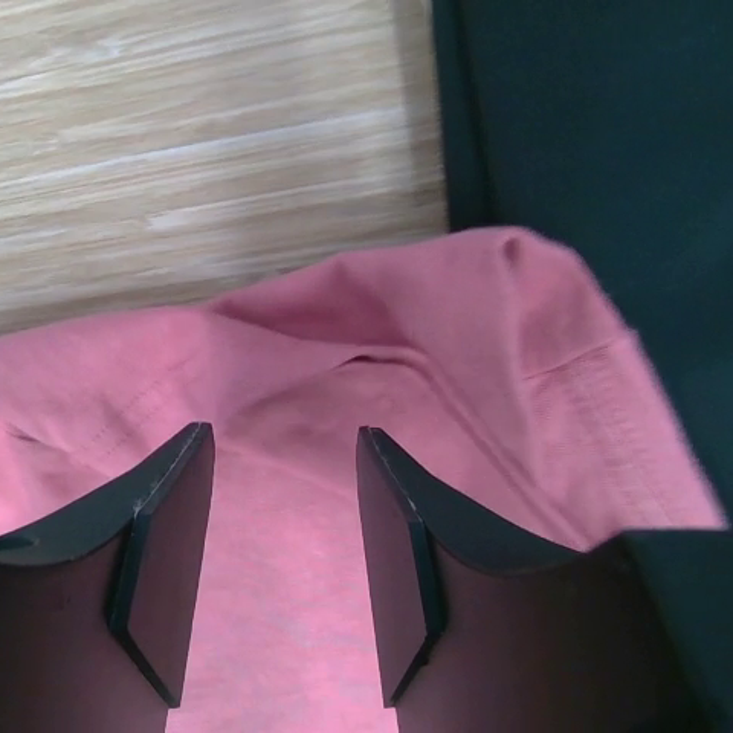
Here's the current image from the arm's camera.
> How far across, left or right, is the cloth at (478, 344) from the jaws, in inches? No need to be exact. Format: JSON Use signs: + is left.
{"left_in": -2}
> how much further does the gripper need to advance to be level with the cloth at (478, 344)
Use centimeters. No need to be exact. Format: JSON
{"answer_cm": 1}
